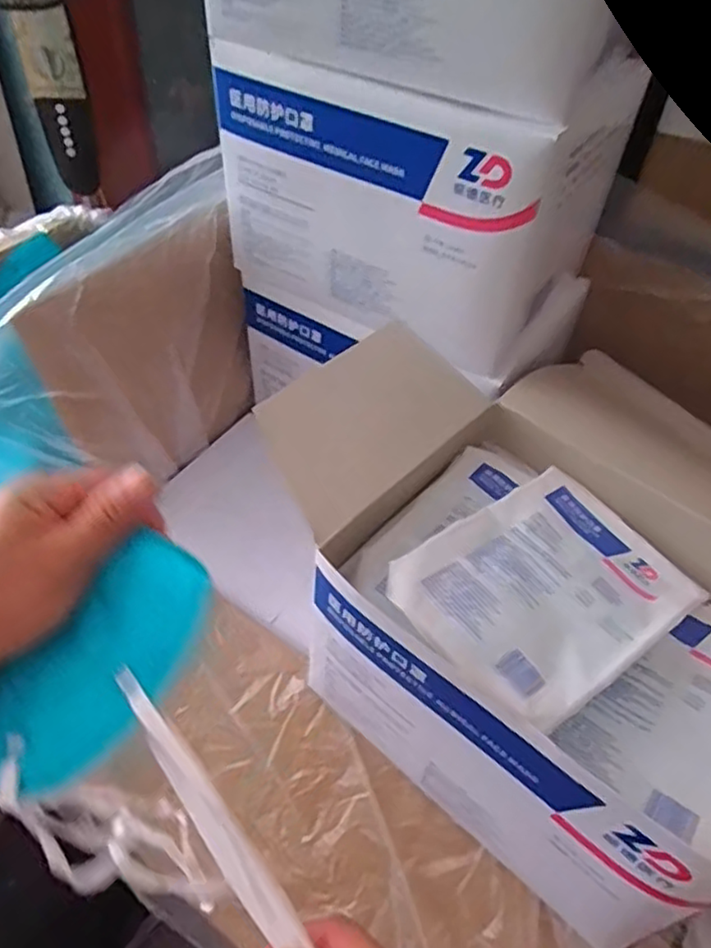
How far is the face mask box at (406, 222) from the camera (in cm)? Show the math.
Endpoints: (228, 220), (596, 220)
Physical size ≈ 29.4 cm
Size in the image = 596 − 228 = 368 px
Focal length ≈ 650 px
Distance from the camera = focal length × physical size ÷ size in the image = 650 × 29.4 ÷ 368 = 51.9 cm
